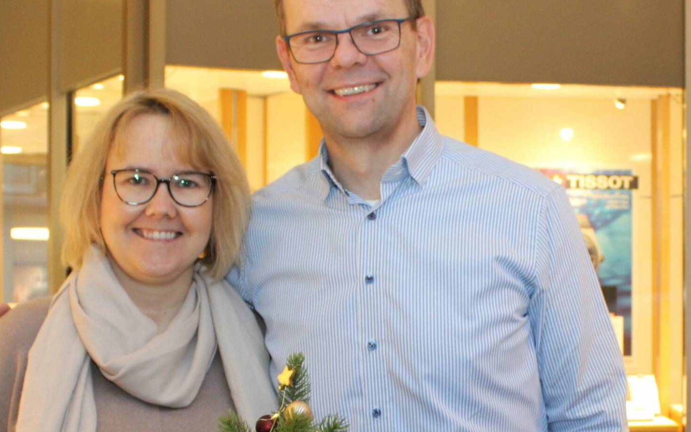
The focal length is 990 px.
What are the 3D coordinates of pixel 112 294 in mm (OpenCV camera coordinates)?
(-514, 173, 2180)

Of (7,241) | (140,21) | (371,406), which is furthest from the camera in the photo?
(7,241)

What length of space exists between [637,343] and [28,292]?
3194 millimetres

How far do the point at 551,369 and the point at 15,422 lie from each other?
1147mm

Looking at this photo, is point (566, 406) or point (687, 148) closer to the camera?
point (566, 406)

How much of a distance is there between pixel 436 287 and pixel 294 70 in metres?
0.58

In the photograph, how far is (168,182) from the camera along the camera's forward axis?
219cm

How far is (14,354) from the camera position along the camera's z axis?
2.15 metres

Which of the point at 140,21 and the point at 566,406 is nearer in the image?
the point at 566,406

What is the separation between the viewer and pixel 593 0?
4897mm

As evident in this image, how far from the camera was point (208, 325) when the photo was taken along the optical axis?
2257 millimetres

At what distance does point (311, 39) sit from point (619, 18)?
314 cm

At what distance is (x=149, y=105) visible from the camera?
2239 millimetres

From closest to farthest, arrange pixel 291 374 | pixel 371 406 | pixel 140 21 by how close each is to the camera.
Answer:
pixel 291 374 → pixel 371 406 → pixel 140 21

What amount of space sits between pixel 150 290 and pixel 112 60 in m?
2.49

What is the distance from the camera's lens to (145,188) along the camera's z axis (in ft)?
7.15

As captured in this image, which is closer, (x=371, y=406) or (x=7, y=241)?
(x=371, y=406)

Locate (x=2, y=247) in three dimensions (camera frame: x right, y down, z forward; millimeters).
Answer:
(-1980, 180, 5686)

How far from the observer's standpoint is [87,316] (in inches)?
83.0

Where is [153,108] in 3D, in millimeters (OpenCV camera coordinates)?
(-435, -244, 2235)

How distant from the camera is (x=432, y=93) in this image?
4.81 metres

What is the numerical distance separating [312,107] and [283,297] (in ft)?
1.44

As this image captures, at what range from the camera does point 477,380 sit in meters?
2.07
